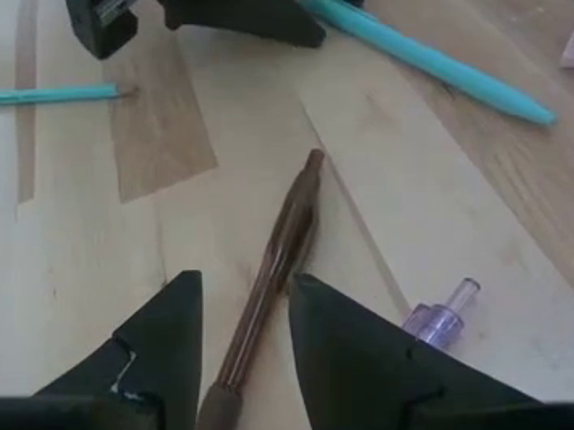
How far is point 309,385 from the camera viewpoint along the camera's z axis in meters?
0.094

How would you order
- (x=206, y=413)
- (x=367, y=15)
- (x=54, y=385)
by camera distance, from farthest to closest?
(x=367, y=15) → (x=206, y=413) → (x=54, y=385)

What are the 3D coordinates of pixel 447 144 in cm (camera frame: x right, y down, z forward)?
(5.9, -2.6, 20.8)

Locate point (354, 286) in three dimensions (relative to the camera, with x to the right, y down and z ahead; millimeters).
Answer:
(22, 24, 181)

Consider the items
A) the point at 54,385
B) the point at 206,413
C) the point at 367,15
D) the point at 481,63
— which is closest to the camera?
the point at 54,385

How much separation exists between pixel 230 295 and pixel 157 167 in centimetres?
7.7

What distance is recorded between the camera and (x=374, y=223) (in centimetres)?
19.4

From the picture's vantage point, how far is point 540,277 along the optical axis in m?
0.173

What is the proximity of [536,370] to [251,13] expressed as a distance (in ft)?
0.618

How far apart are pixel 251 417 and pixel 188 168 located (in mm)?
111

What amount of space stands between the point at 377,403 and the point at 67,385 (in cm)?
3.9

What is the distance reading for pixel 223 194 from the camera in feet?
0.707

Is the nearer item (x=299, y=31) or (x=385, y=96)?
(x=385, y=96)

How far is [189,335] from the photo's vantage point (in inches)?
3.05

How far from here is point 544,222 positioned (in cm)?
18.3

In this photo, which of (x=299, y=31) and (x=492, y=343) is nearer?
(x=492, y=343)

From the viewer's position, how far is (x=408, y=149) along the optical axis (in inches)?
8.29

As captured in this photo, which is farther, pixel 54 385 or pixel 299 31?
pixel 299 31

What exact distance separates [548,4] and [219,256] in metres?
0.177

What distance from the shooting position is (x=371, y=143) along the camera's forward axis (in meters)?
0.216

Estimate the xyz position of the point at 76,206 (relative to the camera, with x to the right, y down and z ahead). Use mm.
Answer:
(-96, -4, 229)

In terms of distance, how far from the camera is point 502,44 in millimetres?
233
